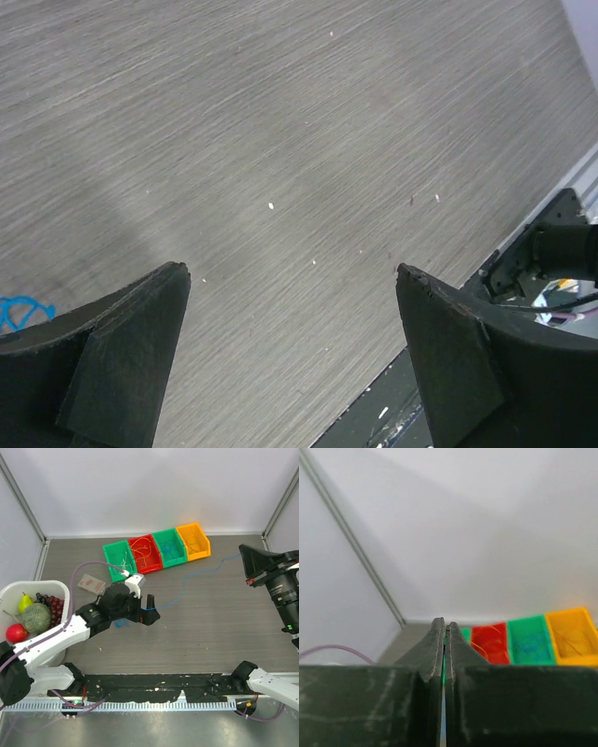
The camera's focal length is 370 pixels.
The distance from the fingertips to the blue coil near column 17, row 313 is 19.7 centimeters.
